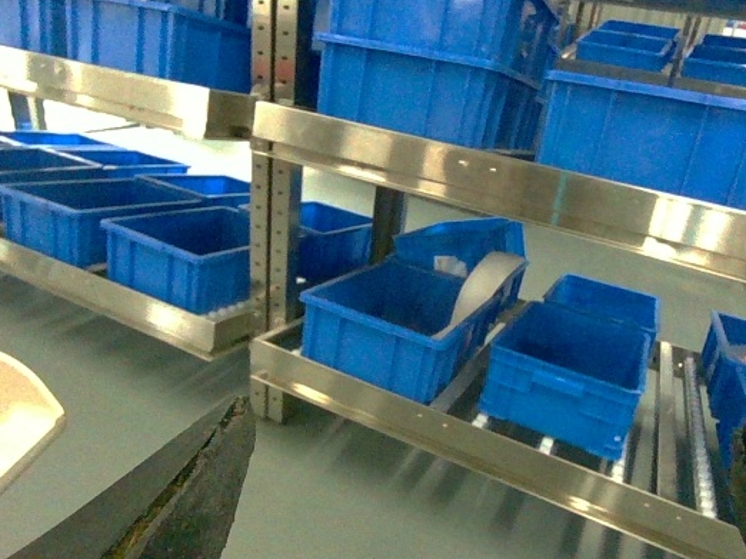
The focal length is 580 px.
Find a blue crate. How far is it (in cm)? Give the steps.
Location: (686, 143)
Edge pixels: (652, 187), (670, 88)
Apparent size = √((670 − 652)² + (187 − 88)²) = 101 px
Physical size ≈ 15.3 cm
Depth = focal length × physical size / apparent size = 580 × 15.3 / 101 = 87.9 cm
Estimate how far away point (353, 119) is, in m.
1.11
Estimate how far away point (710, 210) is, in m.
0.88
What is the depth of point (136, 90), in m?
1.25
